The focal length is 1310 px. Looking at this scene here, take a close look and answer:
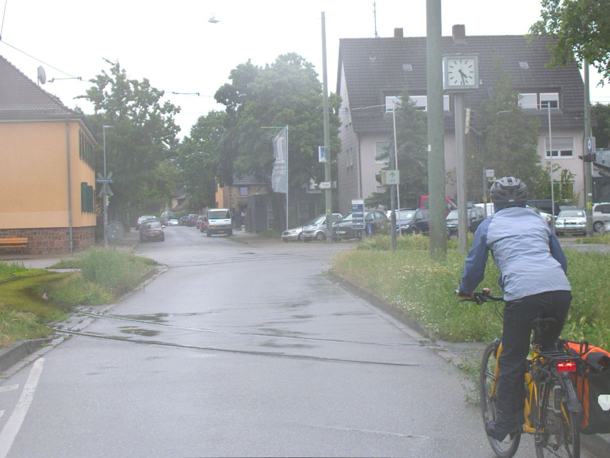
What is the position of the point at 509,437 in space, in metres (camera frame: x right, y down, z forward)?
(1.11, 1.12, 7.09)

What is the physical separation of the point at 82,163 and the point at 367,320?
4830 centimetres

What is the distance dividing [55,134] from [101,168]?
1014cm

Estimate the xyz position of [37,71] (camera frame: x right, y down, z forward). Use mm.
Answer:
(-13650, -7957, 66449)

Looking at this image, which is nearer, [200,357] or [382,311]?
[200,357]

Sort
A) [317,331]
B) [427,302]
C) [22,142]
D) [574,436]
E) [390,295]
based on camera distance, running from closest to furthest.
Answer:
1. [574,436]
2. [317,331]
3. [427,302]
4. [390,295]
5. [22,142]

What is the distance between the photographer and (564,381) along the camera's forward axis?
641 cm

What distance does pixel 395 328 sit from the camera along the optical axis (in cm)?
1667

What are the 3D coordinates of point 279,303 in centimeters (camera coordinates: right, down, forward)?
(-44, 125, 2219)

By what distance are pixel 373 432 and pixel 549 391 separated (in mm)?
2343

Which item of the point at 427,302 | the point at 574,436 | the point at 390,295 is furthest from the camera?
the point at 390,295

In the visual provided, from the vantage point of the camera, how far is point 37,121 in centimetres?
6444

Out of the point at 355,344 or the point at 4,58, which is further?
the point at 4,58

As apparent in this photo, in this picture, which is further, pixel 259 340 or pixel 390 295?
pixel 390 295

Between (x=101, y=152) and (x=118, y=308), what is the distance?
5468 centimetres

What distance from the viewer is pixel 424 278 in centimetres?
2036

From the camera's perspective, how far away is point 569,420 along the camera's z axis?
635 cm

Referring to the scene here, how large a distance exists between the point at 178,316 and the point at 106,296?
3.54m

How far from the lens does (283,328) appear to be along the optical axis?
17165 mm

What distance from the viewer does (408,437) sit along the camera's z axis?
8672 millimetres

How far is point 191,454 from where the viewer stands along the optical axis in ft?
26.9

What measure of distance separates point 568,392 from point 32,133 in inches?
2363

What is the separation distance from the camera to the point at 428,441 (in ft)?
28.0
